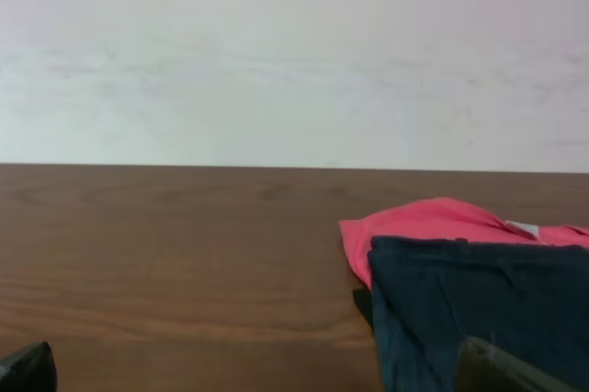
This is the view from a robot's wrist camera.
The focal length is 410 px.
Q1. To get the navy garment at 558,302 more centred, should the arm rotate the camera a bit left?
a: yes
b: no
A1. b

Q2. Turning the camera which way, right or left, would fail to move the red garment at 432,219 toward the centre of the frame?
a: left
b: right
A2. a

